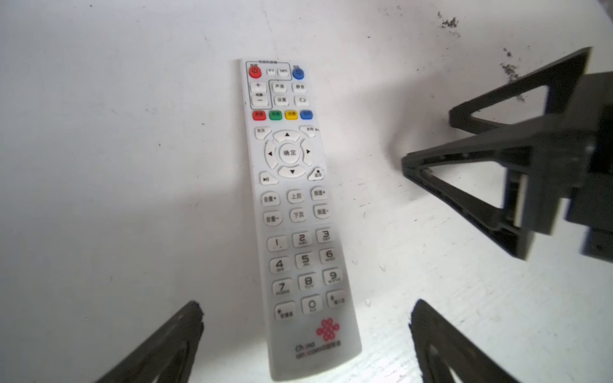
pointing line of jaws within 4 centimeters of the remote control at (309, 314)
Yes
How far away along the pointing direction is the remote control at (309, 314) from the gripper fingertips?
0.011 meters
